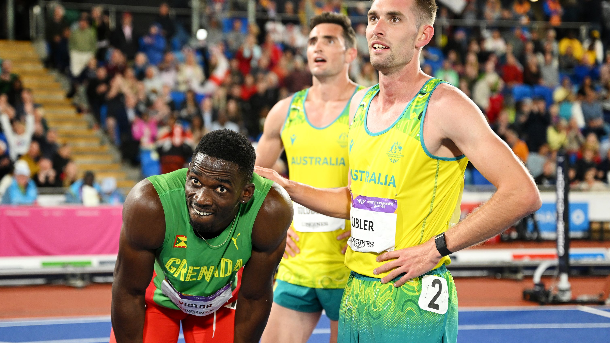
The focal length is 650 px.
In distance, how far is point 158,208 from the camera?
277 centimetres

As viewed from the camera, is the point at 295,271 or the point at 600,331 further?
the point at 600,331

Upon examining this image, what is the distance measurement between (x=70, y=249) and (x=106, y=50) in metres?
6.81

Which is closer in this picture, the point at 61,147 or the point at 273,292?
the point at 273,292

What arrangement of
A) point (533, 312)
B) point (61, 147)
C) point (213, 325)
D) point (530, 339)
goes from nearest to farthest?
1. point (213, 325)
2. point (530, 339)
3. point (533, 312)
4. point (61, 147)

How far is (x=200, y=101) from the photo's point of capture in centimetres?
1529

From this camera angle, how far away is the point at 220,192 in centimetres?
274

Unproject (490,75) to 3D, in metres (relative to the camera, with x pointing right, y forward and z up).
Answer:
(4.94, 17.49, 2.55)

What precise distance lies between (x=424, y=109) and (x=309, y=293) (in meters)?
1.64

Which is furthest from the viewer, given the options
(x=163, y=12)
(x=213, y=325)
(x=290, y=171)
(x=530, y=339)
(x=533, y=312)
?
(x=163, y=12)

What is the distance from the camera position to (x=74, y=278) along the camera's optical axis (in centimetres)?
1020

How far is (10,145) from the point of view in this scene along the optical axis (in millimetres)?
12380

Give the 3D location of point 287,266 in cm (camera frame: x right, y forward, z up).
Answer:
(-11, 417, -62)

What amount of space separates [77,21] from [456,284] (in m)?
11.4

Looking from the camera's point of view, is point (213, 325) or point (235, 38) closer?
point (213, 325)

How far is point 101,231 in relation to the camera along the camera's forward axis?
34.3 feet

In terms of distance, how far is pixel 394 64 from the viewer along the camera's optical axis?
2.95 m

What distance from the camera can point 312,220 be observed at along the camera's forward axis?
4.11m

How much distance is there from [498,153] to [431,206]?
403 mm

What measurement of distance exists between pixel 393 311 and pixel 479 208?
1.92 ft

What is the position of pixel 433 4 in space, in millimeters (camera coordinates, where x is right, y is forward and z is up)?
(593, 3040, 773)

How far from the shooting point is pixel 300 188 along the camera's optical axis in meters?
3.38

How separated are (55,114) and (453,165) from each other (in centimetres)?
1434
